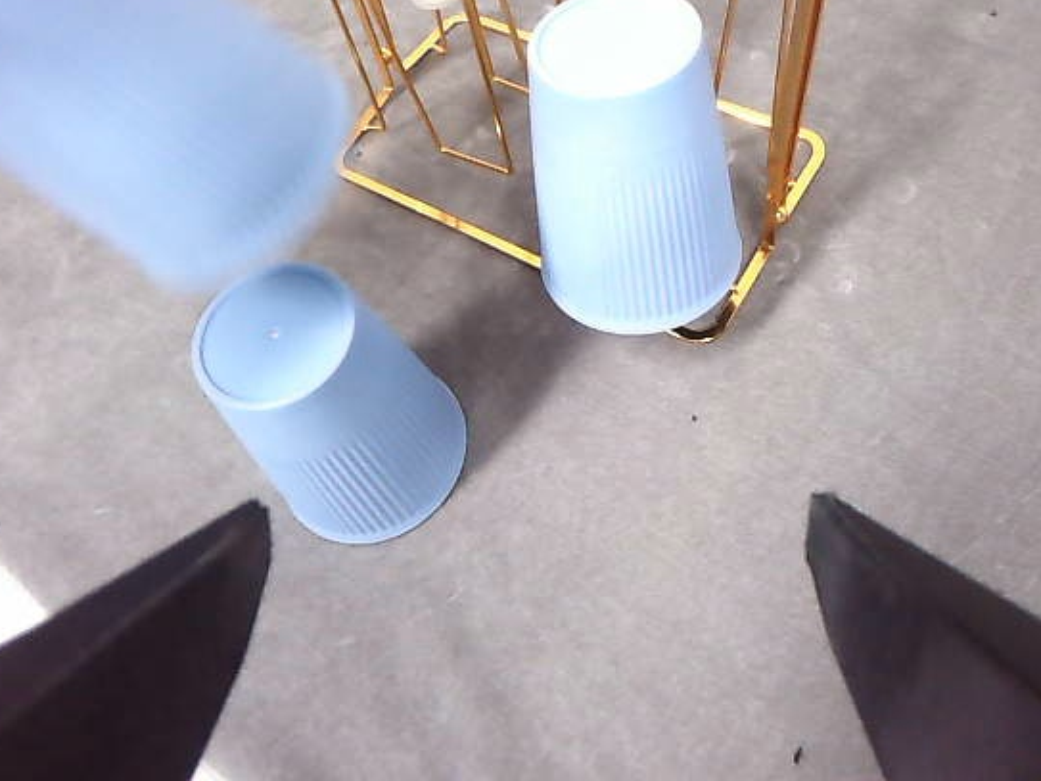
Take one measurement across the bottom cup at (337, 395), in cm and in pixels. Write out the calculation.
Real span ≈ 6.6 cm
Edges: (254, 458), (406, 345)
Span in the image = √((406 - 254)² + (458 - 345)²) = 189 px
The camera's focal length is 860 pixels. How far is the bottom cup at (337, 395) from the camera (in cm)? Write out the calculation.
Depth = focal length × real span / span in the image = 860 × 6.6 / 189 = 30.0 cm
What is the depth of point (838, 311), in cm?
37.6
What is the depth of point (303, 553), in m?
0.360
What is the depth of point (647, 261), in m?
0.303
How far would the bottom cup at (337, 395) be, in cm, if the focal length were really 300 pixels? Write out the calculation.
Depth = focal length × real span / span in the image = 300 × 6.6 / 189 = 10.5 cm
